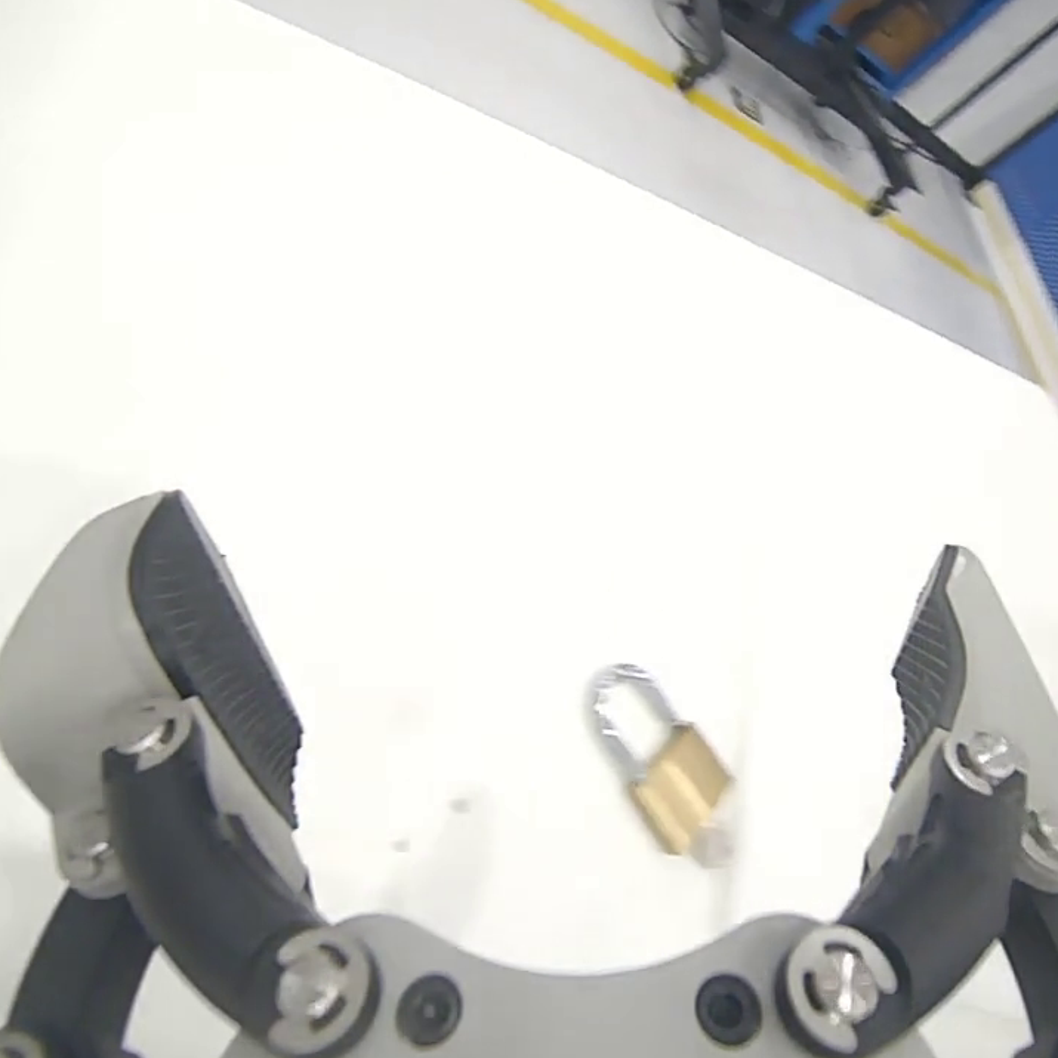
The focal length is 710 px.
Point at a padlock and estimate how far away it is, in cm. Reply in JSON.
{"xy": [678, 789], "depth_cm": 29.9}
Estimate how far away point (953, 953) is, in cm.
6.7
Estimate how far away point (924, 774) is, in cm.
8.3
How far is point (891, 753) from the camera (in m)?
0.393
